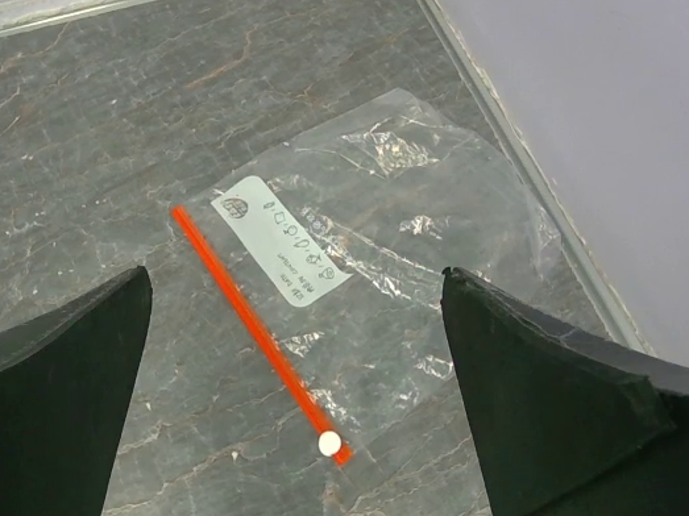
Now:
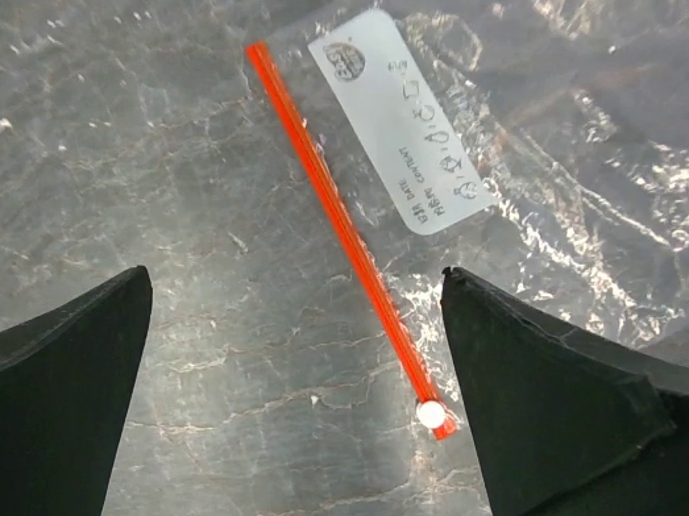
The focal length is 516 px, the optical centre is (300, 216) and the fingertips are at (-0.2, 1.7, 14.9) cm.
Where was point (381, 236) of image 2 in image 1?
[272, 315]
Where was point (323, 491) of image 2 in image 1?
out of view
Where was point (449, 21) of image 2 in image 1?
[298, 179]
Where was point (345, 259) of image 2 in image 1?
[249, 336]
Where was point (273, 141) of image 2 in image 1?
[191, 264]
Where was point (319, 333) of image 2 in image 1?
[234, 397]
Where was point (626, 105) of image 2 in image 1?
[417, 209]
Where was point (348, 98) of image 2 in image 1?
[240, 228]
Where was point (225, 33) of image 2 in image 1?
[157, 204]
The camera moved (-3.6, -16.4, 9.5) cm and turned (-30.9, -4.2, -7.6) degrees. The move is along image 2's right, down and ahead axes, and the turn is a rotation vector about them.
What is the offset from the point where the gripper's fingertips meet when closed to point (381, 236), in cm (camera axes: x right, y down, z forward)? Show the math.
Same point in image 1: (272, 315)
Lens distortion: small
Without the rotation = (272, 315) rotated by (30.9, 4.2, 7.6) degrees = (316, 26)
Disparity in y = 26 - 236 = -210 px
Pixels from centre = 26 - 216 = -190 px
Depth = (focal length * move down - pixels from centre * move ahead) / disparity = (516 * (-16.4) - (-190) * 9.5) / (-210) = (-8462.4 - (-1805)) / (-210) = -6657.4 / (-210) = 31.7 cm
Right of the camera = (x - centre x) * depth / focal length = (381 - 300) * 31.7 / 516 = 5.0 cm
Down from the camera = (y - centre y) * depth / focal length = (236 - 216) * 31.7 / 516 = 1.2 cm
Offset = (right, down, depth) - fingertips = (5.0, 1.2, 31.7) - (-0.2, 1.7, 14.9) = (5.2, -0.5, 16.8) cm
Would the fingertips close on that exact spot? no
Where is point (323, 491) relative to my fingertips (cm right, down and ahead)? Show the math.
Same point in image 1: out of view, so can't triangulate
Depth by eye ~ 32.2 cm
Right of the camera ~ 1.5 cm
Down from the camera ~ 17.4 cm
Offset = (right, down, depth) - fingertips = (1.5, 17.4, 32.2) - (-0.2, 1.7, 14.9) = (1.7, 15.7, 17.3) cm
Would the fingertips close on that exact spot? no
